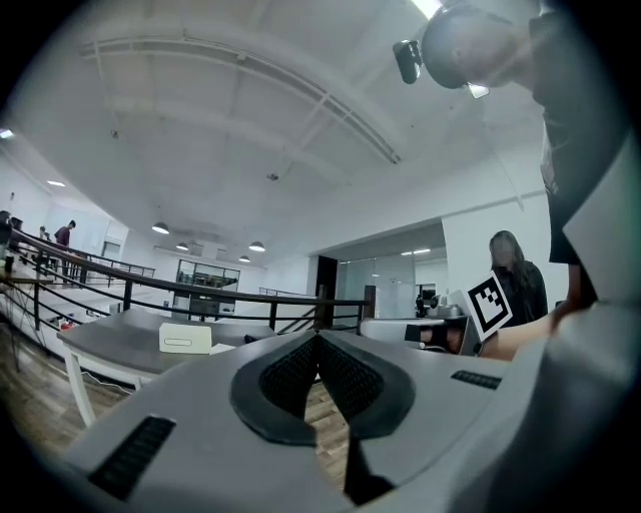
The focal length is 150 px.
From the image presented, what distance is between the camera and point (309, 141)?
93.30 inches

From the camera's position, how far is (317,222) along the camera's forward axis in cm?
405.3

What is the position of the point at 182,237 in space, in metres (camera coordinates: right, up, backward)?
(-6.031, 0.878, -5.428)

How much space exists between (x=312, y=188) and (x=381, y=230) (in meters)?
2.221

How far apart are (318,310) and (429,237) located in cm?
297.7

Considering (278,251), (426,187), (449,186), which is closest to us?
(449,186)

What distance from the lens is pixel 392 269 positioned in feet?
13.608

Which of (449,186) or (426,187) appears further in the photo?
(426,187)

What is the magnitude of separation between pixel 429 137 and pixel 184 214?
7.794 meters

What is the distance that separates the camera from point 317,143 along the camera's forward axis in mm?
2408

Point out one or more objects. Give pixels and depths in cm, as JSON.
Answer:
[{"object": "container", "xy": [185, 339], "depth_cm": 51.2}]

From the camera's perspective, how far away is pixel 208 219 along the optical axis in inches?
209.29

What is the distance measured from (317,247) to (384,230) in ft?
6.115

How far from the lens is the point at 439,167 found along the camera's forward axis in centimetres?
169.6

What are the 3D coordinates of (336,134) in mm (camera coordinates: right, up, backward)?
(315, 2112, -2171)

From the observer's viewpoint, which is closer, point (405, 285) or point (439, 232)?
point (439, 232)

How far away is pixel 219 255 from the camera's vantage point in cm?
603.3

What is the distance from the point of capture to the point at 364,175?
9.691 ft
